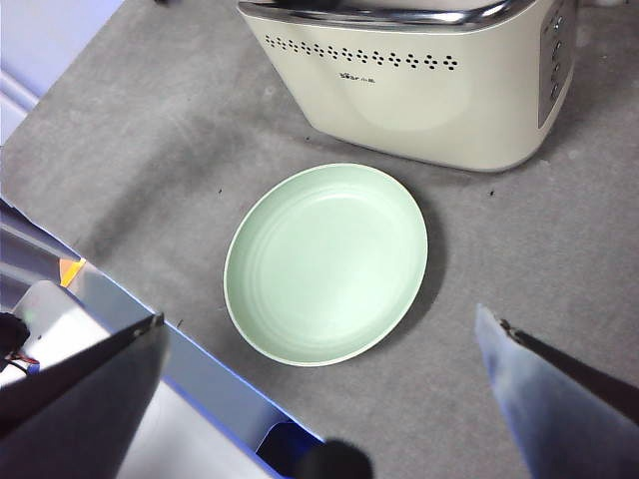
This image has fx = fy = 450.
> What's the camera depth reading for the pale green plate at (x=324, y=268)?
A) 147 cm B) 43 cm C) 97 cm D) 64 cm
B
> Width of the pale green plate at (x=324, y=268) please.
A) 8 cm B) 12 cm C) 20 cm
C
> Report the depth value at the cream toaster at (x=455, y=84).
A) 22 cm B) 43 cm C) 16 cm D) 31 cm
D
